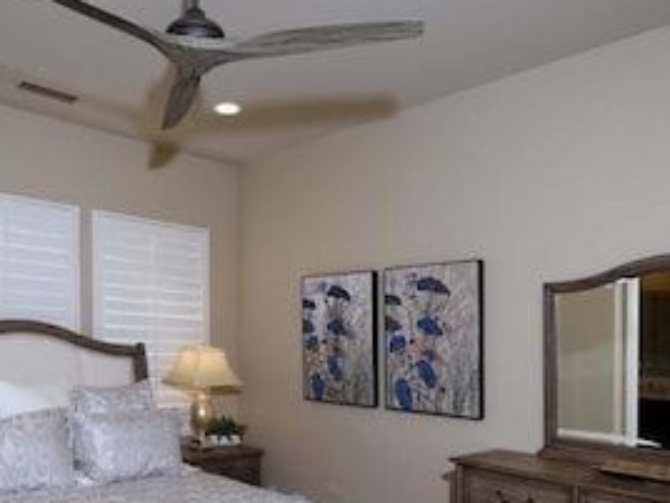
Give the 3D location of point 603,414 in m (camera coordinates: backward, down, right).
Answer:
(-3.10, 0.79, 1.24)

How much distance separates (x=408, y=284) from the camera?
3868mm

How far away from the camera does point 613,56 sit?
332 cm

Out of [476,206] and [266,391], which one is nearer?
[476,206]

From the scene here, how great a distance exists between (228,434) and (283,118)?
2.11 metres

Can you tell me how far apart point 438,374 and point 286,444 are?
1.38 metres

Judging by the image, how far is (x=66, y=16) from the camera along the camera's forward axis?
281cm

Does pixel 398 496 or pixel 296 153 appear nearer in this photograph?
pixel 398 496

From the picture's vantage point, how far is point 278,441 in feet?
14.6

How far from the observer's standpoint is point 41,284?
3808 millimetres

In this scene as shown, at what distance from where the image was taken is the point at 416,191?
3968 mm

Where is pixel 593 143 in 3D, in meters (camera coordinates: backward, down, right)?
(-3.33, -0.46, 1.18)

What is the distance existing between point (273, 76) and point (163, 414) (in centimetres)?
190

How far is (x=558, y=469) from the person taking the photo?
2.86m

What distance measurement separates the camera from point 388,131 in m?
4.16

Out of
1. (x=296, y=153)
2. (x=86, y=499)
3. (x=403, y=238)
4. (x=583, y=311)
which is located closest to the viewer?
(x=86, y=499)

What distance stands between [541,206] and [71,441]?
2.68 metres

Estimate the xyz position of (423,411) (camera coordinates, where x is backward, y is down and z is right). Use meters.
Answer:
(-3.70, 0.96, 0.50)

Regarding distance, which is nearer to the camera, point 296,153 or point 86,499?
point 86,499

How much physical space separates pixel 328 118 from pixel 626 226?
6.08ft

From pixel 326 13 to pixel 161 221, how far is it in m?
2.13

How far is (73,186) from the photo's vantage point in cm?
406

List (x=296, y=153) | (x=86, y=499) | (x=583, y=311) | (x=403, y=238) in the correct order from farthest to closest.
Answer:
(x=296, y=153), (x=403, y=238), (x=583, y=311), (x=86, y=499)
